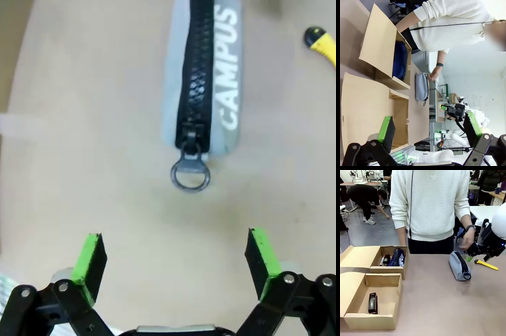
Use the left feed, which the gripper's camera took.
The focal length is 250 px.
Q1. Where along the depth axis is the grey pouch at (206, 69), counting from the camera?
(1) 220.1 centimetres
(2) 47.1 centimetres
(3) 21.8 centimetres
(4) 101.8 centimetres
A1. 3

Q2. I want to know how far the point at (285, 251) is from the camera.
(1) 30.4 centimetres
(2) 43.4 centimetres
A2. 1

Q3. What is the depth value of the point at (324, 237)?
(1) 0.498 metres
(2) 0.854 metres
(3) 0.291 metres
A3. 3

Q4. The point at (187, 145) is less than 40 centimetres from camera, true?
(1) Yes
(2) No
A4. 1

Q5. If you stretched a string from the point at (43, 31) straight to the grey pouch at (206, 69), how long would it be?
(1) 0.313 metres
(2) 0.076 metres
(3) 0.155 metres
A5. 1

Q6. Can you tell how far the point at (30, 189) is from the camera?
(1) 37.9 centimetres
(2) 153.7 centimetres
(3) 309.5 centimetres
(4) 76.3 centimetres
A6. 1

